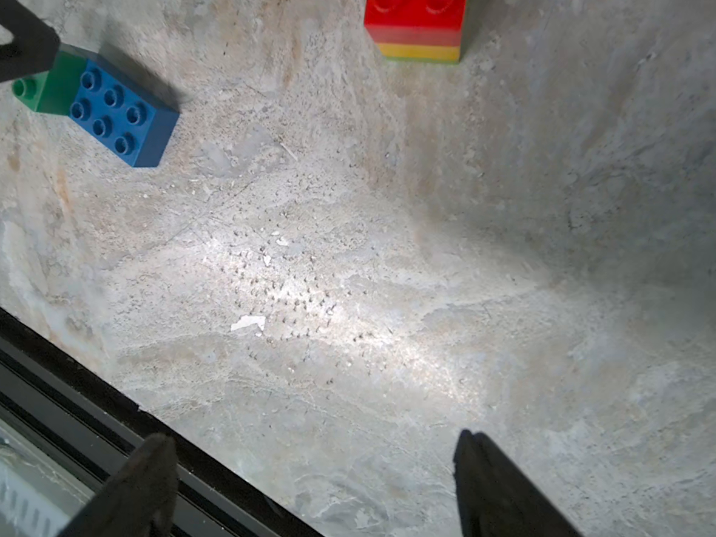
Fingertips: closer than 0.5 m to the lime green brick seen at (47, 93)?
yes
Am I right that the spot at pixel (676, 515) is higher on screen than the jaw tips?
no
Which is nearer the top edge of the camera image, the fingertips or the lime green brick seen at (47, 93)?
the lime green brick seen at (47, 93)
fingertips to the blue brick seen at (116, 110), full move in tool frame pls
left by 0.095 m / up by 0.044 m / forward by 0.142 m
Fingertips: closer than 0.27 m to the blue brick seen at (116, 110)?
yes
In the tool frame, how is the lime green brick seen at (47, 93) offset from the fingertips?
left by 0.125 m / up by 0.053 m / forward by 0.139 m
